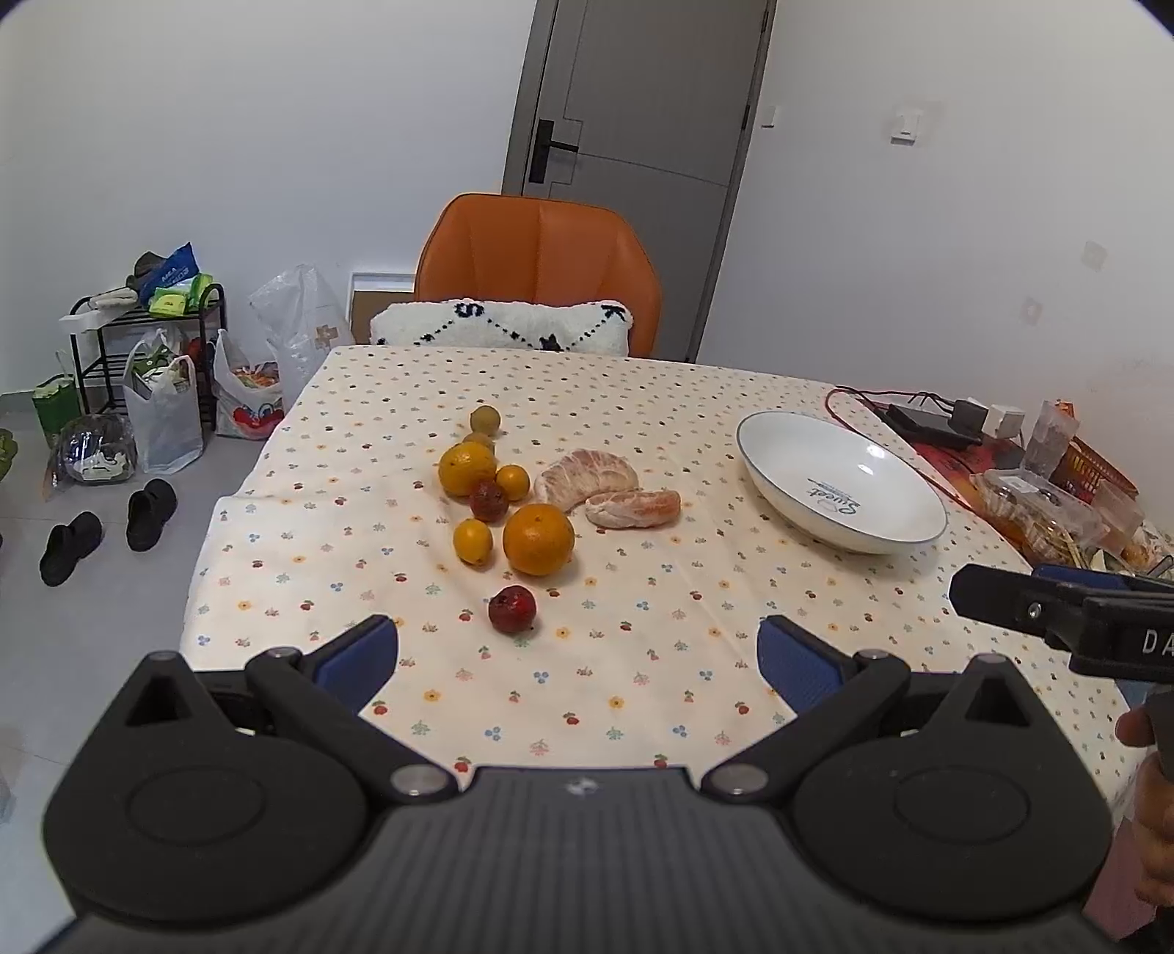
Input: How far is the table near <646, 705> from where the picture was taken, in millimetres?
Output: 257mm
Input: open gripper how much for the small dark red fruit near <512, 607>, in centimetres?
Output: 2.6cm
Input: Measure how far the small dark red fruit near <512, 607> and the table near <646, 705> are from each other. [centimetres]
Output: 8.4cm
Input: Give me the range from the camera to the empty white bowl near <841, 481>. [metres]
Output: 0.489m
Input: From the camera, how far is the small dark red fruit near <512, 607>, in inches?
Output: 10.8in
